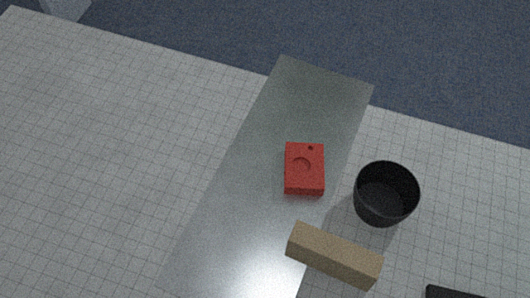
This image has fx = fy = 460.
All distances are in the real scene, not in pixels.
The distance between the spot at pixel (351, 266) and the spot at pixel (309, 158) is 210 mm.
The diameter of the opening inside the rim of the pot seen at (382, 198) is 100 mm.
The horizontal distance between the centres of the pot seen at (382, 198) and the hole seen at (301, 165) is 144 mm.
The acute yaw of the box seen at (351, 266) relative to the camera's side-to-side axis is 24 deg.
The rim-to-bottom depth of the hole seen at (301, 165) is 6 mm.
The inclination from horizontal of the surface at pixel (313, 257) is 90 deg.
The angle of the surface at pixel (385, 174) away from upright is 10 deg.
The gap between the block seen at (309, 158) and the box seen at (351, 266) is 73 mm.
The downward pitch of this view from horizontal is 58 deg.
